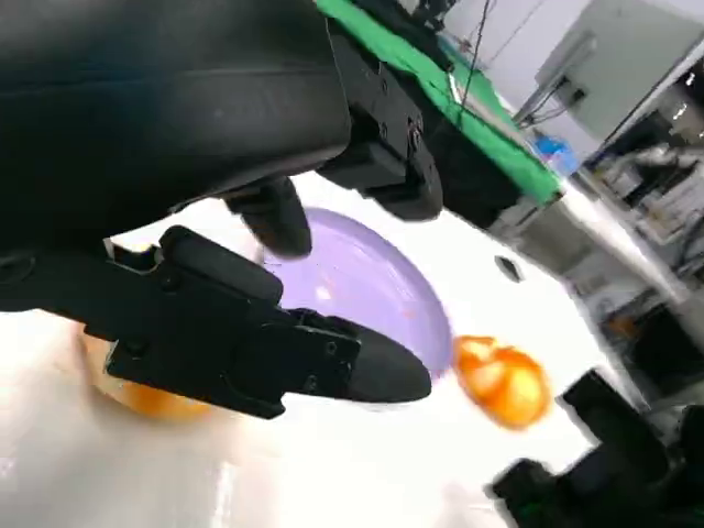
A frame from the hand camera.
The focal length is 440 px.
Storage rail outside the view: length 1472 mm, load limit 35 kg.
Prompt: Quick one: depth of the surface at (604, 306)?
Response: 106.8 inches

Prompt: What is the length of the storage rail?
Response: 1472 mm

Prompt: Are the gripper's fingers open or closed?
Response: Open

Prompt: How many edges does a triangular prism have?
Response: A triangular prism has nine edges.

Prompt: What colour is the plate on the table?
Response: The plate is light purple.

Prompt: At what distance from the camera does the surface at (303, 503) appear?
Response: 9.6 inches

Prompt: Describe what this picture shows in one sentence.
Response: A black robot gripper reaches over a white table holding a round plate and some orange objects, with a cluttered room in the background.

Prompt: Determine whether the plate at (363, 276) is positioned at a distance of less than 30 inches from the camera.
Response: yes

